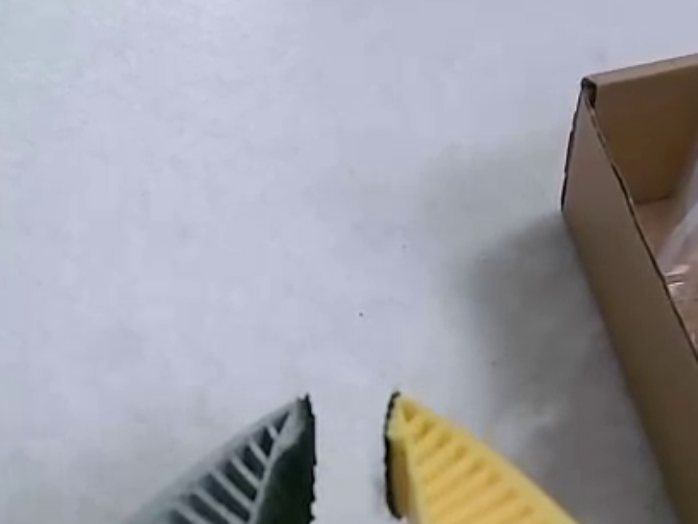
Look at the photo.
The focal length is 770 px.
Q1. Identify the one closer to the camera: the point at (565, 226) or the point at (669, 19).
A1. point at (565, 226)

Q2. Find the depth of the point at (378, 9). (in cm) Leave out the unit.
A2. 28.3

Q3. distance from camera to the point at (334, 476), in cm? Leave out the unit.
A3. 18.9

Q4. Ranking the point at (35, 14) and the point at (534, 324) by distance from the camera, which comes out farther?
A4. point at (35, 14)

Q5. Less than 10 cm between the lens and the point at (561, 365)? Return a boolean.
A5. false

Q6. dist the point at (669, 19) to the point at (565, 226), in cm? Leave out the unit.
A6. 9.7

